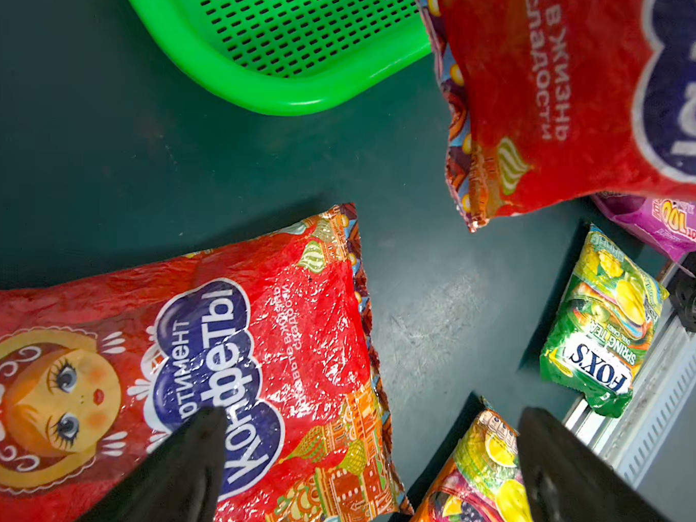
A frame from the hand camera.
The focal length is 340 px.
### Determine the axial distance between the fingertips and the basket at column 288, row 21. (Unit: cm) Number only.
24.4

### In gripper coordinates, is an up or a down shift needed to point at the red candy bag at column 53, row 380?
down

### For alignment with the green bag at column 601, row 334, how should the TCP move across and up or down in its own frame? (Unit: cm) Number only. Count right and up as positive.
(22.4, -14.6)

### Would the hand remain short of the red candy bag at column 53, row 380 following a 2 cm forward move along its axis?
yes

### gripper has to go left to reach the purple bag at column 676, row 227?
no

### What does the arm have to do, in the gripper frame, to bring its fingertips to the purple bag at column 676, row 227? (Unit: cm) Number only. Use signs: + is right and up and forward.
(30.3, -6.0, 24.6)

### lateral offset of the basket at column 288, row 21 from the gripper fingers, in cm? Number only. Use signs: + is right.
-6.6

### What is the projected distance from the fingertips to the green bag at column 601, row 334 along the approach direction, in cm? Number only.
19.8

